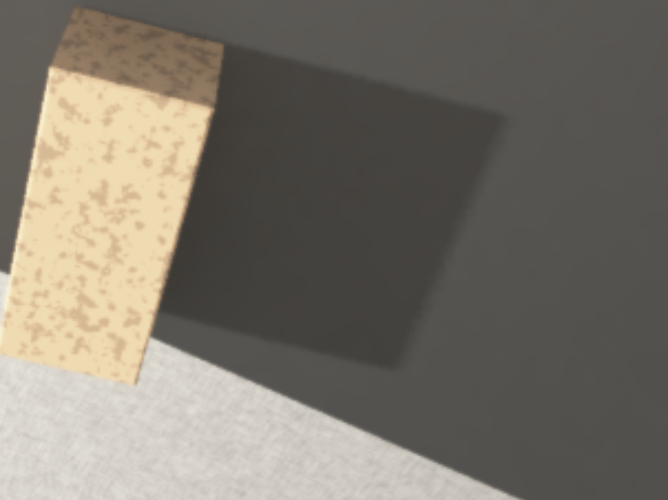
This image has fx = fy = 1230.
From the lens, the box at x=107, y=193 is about 29 cm away.
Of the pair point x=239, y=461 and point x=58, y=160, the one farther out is point x=239, y=461.
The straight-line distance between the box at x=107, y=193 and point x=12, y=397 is 139 cm.
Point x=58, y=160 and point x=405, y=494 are 148 cm apart.
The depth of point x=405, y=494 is 172 cm.
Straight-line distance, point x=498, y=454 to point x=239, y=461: 132 cm.
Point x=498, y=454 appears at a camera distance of 39 cm.
